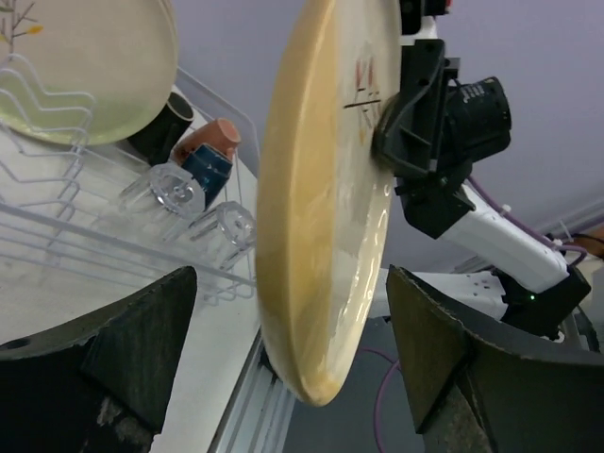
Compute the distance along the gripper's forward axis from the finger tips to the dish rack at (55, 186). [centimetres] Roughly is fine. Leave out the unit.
22

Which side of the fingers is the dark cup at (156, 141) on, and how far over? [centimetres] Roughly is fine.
left by 19

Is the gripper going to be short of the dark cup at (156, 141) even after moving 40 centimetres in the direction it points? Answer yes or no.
no

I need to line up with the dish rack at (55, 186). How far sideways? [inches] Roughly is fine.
left by 11

